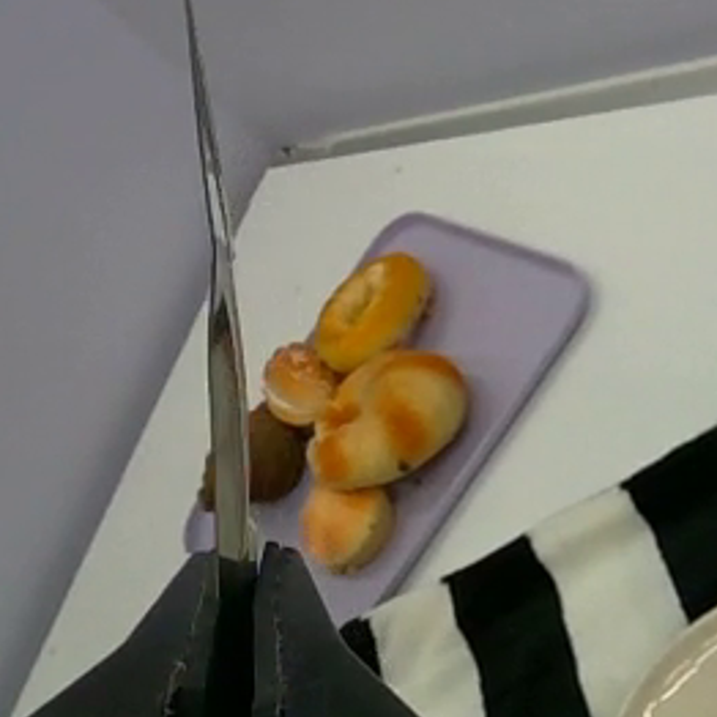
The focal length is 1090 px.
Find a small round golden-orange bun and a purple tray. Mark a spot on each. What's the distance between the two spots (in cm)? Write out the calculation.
Small round golden-orange bun: pixel (376, 305), depth: about 71.8 cm
Purple tray: pixel (510, 305), depth: about 68.9 cm
Difference across the image: about 8.3 cm
Depth difference = 71.8 - 68.9 = 2.9 cm
Distance = sqrt(difference across the image^2 + depth difference^2) = sqrt(8.3^2 + 2.9^2) = 8.8 cm
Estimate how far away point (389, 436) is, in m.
0.64
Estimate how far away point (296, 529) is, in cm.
73.6
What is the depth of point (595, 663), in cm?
52.4
